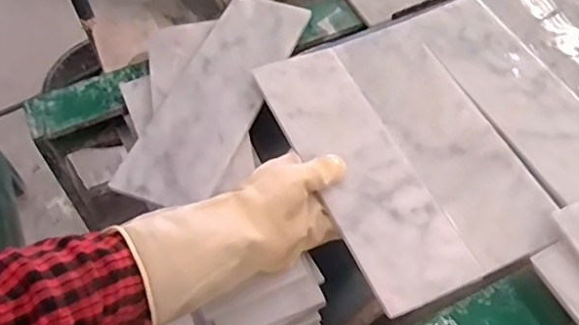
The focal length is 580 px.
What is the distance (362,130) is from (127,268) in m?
0.290

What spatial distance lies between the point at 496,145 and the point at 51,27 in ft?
4.739

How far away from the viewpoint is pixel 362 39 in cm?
66.8

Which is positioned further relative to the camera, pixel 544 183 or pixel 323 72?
pixel 323 72

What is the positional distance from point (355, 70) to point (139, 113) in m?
0.244

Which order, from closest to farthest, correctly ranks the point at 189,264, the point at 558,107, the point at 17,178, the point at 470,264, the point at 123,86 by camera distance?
the point at 189,264
the point at 470,264
the point at 558,107
the point at 123,86
the point at 17,178

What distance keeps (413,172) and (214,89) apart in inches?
9.05

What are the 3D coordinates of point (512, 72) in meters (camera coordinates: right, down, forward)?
(0.248, -0.100, 0.645)

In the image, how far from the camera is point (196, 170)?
0.578 meters

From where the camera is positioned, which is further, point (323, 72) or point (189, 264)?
point (323, 72)

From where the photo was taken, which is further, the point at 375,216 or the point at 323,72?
the point at 323,72

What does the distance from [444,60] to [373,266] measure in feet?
0.874

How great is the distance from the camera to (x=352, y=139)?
591 mm

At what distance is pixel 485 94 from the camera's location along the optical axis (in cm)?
63.0

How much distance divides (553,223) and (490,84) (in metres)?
0.182

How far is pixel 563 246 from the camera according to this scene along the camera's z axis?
1.688ft

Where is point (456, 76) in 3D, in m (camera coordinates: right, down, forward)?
(0.185, -0.095, 0.642)

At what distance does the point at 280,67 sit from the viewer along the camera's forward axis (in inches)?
25.02

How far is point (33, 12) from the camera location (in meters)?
1.693

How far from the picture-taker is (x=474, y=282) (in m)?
0.526

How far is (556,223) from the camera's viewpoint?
0.520 metres

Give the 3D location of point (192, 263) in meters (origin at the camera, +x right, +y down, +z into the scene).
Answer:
(-0.071, 0.074, 0.432)

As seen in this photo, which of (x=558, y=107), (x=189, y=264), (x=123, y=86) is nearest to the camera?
(x=189, y=264)
